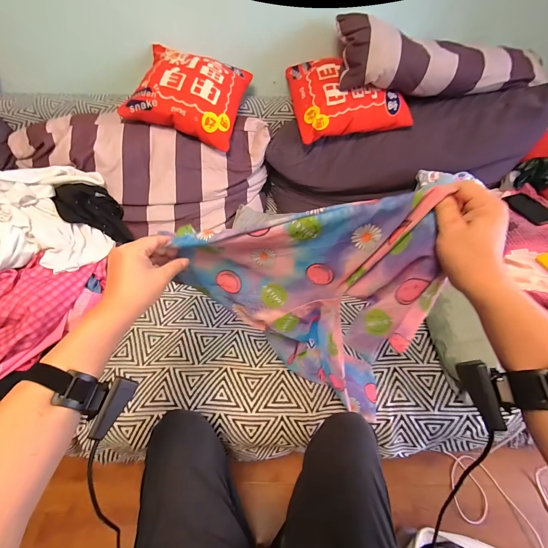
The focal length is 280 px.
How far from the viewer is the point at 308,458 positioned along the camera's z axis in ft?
1.892

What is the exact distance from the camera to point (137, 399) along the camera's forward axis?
0.655 metres

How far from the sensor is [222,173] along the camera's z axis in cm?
98.7

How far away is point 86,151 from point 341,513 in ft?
3.778

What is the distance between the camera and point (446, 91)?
89.0cm

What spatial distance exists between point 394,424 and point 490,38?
174.9 centimetres

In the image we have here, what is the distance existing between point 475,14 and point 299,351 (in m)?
1.785

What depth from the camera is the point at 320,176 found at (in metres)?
1.032

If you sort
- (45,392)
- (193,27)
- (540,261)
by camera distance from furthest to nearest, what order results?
(193,27)
(540,261)
(45,392)

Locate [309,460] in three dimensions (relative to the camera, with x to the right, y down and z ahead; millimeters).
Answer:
(73, 383, 569)

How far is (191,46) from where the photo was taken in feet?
4.598

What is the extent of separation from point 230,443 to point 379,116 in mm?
1020

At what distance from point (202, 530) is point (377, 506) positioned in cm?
28.9

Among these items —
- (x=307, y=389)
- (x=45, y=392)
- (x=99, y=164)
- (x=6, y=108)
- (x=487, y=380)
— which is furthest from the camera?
(x=6, y=108)

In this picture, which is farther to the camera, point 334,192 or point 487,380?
point 334,192

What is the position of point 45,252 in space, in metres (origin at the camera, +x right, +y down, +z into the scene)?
(-0.613, -0.056, 0.736)

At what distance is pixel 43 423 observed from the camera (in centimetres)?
25.3

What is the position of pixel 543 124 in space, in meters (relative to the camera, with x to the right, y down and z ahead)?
(0.776, -0.429, 0.857)

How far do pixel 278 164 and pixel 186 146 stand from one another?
0.320 metres

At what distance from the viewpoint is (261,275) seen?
0.490 meters

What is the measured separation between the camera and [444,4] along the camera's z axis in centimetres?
144.4

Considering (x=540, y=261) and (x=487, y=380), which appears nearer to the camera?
(x=487, y=380)

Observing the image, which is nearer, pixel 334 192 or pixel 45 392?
pixel 45 392
